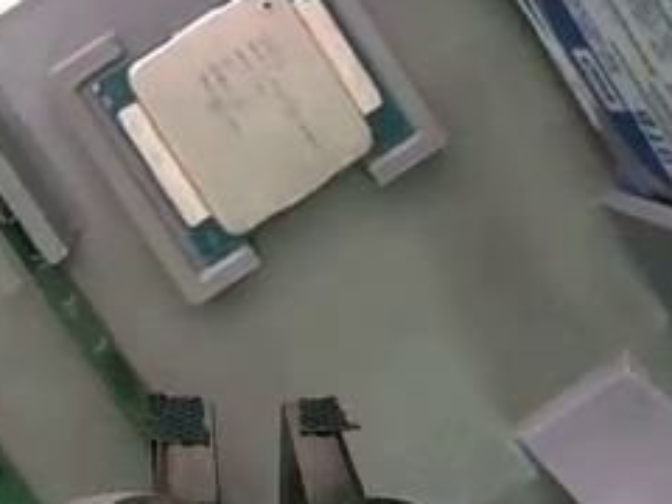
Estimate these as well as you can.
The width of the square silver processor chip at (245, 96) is 4 cm.
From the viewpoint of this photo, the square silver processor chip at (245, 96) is 23 cm away.
